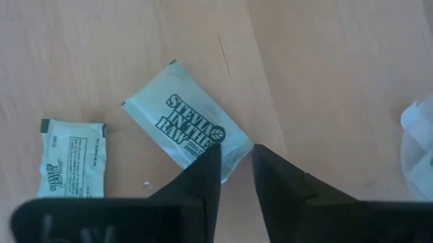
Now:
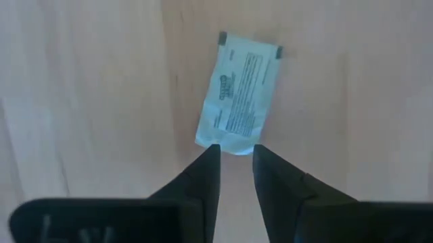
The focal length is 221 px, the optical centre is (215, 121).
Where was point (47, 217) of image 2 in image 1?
on the gripper
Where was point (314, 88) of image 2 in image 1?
[156, 159]
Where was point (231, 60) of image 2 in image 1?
[57, 146]
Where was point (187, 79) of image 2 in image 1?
[14, 174]
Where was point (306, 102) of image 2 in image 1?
[151, 176]
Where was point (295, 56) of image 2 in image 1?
[128, 130]
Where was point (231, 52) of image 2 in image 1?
[57, 138]
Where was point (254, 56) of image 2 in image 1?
[81, 138]
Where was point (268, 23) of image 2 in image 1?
[95, 102]
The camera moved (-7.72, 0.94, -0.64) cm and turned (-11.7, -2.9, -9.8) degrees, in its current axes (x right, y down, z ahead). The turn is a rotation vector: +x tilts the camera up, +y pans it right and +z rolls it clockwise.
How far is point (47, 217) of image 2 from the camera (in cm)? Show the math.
Same point in image 1: it moves with the camera, so can't triangulate
Depth ≈ 3.4 cm
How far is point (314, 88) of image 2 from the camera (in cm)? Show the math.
Same point in image 1: (156, 159)
Lens distortion: small
With the camera's turn undone = (156, 159) rotated by (11.7, 2.9, 9.8) degrees = (167, 104)
Parallax in x = 167 - 314 = -147 px
Pixels from centre = 167 - 215 = -48 px
Depth = (focal length × move right - pixels from centre × move ahead) / parallax = (221 × (-7.72) - (-48) × (-0.64)) / (-147) = (-1706.12 - 30.72) / (-147) = -1736.84 / (-147) = 11.8 cm
